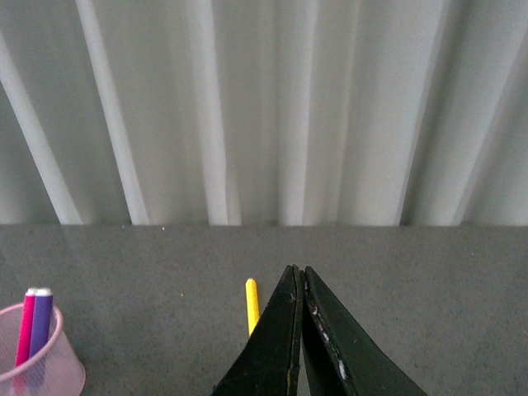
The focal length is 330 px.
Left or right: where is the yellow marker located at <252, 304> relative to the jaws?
left
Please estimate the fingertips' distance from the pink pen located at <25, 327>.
341 mm
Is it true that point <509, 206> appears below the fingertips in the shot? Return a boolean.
false
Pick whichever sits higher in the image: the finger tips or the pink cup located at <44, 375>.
the finger tips
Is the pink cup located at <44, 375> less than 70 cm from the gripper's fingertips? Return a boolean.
true
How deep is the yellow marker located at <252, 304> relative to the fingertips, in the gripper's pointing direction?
242 mm
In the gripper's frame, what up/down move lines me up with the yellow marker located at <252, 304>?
down 275 mm
